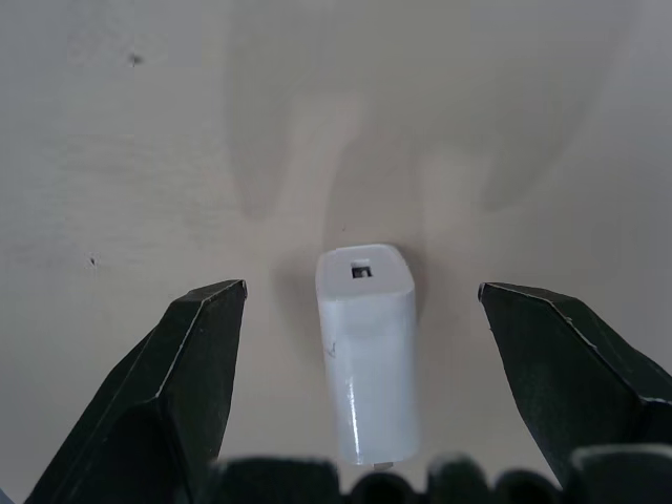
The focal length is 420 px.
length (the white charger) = 5.5 cm
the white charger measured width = 2.2 cm
